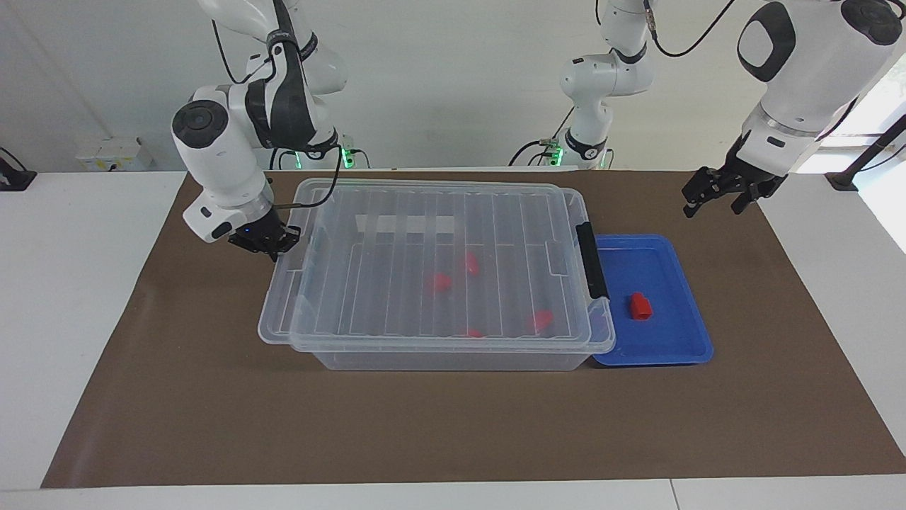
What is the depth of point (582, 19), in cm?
151.8
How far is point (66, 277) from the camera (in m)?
1.02
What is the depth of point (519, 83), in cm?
172.5
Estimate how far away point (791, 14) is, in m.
0.55
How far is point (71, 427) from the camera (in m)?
0.82
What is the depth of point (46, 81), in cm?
161.6
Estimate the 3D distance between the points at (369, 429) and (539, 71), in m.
1.44
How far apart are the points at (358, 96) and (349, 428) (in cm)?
134.7
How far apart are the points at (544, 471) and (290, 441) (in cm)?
47.7
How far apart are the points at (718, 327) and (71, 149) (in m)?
2.48
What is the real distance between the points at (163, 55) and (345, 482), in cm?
161.6
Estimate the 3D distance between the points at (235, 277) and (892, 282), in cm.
159.3
